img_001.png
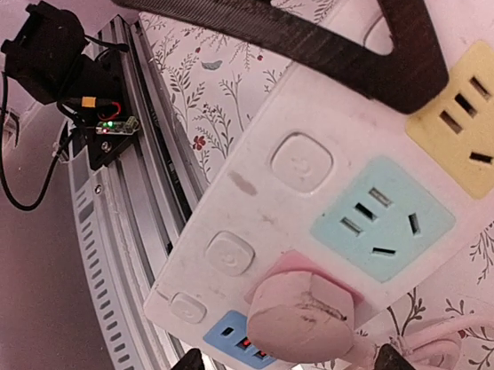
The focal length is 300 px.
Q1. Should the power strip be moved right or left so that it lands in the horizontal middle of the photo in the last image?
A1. Left

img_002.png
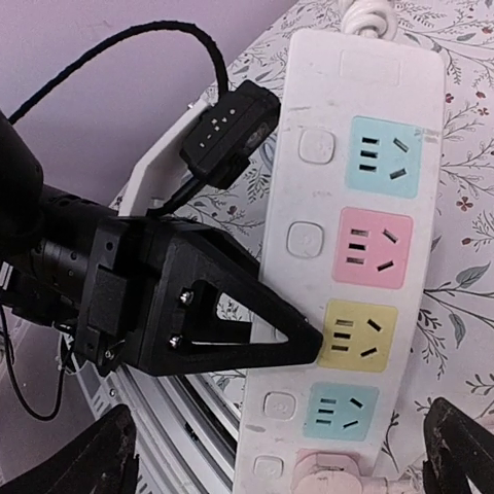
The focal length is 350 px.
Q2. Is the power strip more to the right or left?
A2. Right

